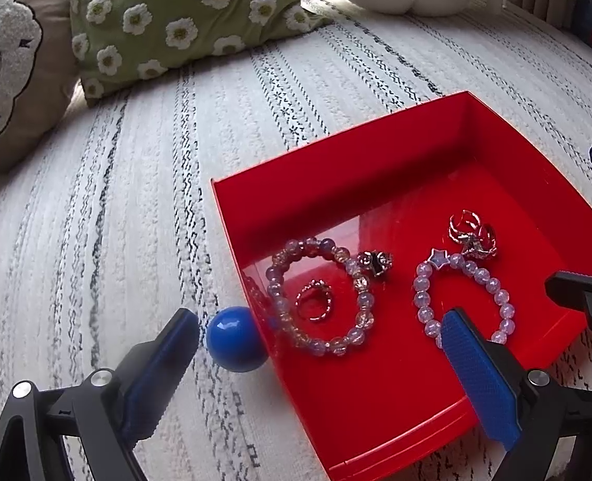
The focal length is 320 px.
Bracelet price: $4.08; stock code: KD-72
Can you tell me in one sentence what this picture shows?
A red tray holding beaded bracelets and silvery rings sits on a white fabric with dark woven stripes, with a blue ball beside it and cushions behind.

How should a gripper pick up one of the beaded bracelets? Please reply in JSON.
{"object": "beaded bracelet", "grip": "gently pinch a few beads on one side", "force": "light", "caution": "lift slowly and avoid pulling hard on the string"}

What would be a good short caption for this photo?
Beaded jewellery rests in a bright red tray on a patterned cover.

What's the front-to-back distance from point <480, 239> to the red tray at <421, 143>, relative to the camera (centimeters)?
3.8 cm.

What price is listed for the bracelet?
$4.08

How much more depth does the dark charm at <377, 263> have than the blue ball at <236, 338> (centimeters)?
4.6 cm.

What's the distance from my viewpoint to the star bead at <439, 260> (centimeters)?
18.5 cm.

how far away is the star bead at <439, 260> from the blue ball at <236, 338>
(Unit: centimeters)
12.8 cm.

